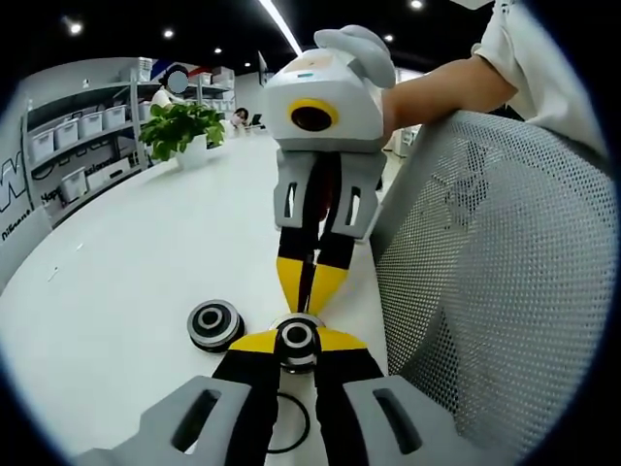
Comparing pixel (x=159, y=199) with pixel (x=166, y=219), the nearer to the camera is pixel (x=166, y=219).
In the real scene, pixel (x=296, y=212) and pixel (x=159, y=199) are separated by 45.8 cm, point to point.
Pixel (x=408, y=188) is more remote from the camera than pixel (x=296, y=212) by 7.4 cm.
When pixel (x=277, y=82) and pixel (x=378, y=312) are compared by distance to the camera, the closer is pixel (x=277, y=82).
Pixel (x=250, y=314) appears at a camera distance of 15.7 cm.
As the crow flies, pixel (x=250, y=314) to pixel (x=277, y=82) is 16.4 cm.
